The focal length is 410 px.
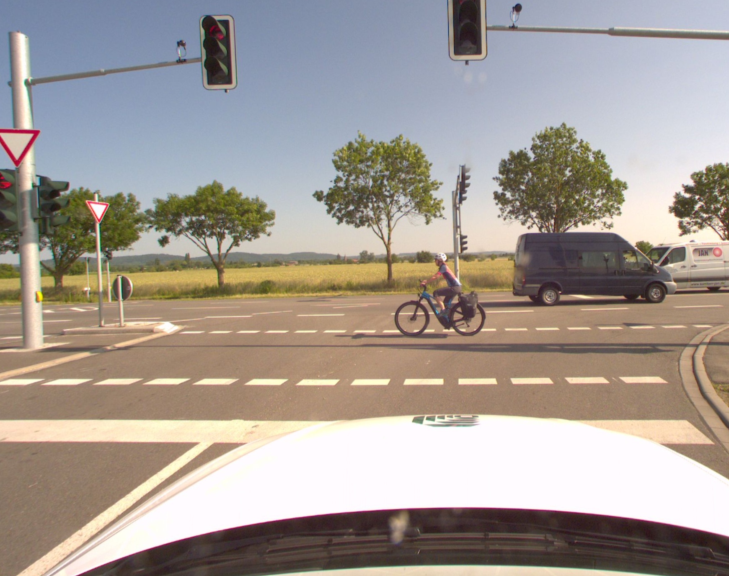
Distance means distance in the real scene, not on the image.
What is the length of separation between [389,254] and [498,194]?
1083 centimetres

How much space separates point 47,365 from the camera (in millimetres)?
7681

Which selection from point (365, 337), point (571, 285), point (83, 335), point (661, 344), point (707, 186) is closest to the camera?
point (661, 344)

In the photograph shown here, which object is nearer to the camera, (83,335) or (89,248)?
(83,335)

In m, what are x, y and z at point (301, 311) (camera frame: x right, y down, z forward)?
(-2.10, 0.78, 15.27)

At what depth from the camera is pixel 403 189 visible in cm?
3464

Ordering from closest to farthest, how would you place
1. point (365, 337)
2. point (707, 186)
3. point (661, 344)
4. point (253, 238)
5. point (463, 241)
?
point (661, 344)
point (365, 337)
point (463, 241)
point (707, 186)
point (253, 238)

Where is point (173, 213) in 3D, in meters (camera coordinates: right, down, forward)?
(-14.21, -5.80, 34.22)

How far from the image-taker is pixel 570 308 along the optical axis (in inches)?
479

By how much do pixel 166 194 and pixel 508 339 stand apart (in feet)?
112

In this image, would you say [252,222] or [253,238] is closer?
[252,222]

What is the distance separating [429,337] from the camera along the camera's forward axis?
8.30m

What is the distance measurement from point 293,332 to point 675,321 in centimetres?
895

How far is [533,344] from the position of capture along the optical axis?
273 inches

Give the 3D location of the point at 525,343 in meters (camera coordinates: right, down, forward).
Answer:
(2.95, 1.02, 7.08)

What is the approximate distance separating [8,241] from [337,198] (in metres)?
31.3

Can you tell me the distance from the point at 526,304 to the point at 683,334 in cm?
675

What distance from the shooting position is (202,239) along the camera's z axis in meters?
38.1

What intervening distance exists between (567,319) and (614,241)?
17.6 feet

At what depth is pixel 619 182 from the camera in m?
28.1

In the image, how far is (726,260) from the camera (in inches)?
588

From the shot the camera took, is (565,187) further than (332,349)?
Yes

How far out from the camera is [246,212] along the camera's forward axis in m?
36.3
